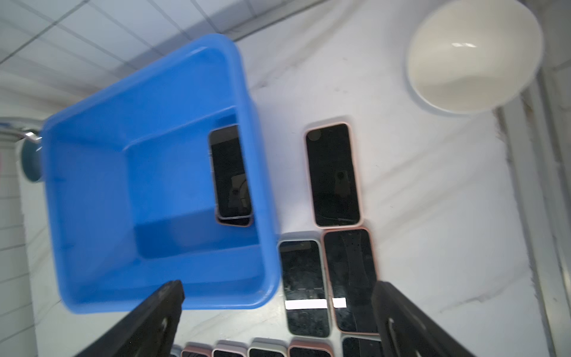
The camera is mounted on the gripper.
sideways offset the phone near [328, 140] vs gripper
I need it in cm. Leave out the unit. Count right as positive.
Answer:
+7.4
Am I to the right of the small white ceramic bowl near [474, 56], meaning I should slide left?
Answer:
No.
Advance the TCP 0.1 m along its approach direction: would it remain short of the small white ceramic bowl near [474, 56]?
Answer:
Yes.
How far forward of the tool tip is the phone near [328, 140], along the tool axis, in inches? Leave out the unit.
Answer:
9.5
